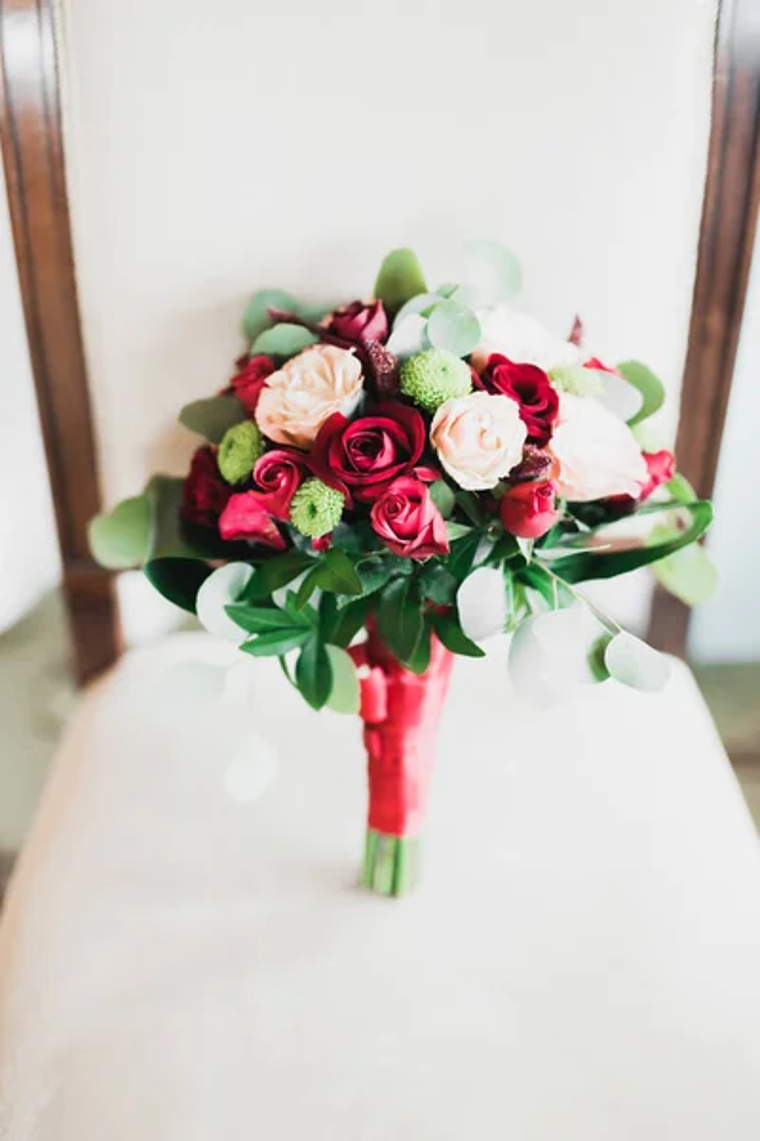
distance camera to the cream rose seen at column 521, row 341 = 29 in
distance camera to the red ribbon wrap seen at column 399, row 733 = 30 in
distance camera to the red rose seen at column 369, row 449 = 25 in
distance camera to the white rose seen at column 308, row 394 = 26 in
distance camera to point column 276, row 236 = 32 in
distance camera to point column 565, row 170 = 32 in
